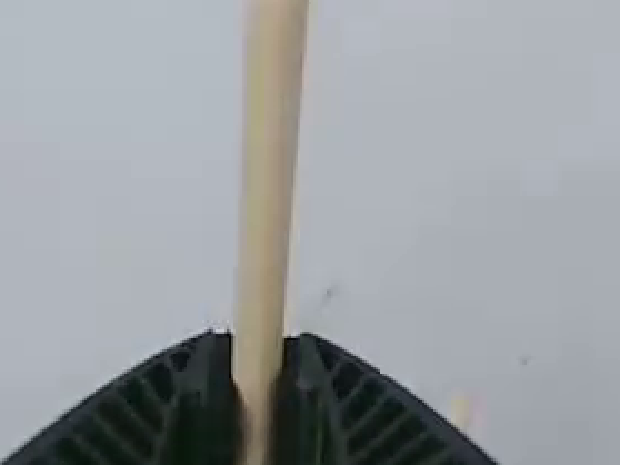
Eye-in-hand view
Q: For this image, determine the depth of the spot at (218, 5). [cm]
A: It's 38 cm away.
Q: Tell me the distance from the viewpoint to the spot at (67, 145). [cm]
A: The depth is 41 cm.
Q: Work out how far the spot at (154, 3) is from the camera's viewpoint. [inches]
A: 15 in or so.
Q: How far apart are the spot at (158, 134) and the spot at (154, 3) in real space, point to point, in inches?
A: Close to 2 in.
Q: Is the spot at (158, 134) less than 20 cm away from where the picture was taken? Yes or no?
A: No.
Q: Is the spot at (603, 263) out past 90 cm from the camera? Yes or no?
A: No.
